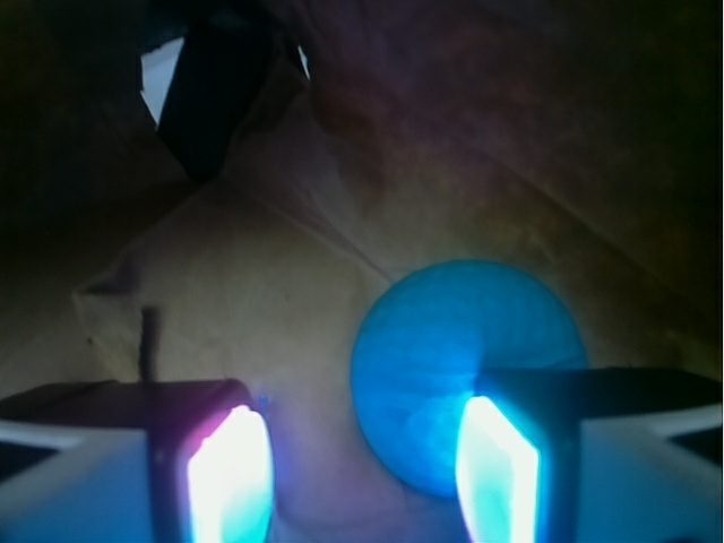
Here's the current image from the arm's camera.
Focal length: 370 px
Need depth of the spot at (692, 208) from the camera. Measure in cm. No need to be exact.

6cm or so.

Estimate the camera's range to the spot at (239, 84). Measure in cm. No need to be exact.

Depth: 8cm.

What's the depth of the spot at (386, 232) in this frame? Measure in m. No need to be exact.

Roughly 0.08m from the viewpoint.

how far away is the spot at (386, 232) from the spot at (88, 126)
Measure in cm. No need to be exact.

Approximately 7cm.

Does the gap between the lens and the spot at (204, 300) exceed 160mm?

No

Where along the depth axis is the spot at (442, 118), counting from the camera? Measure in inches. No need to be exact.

Depth: 3in.

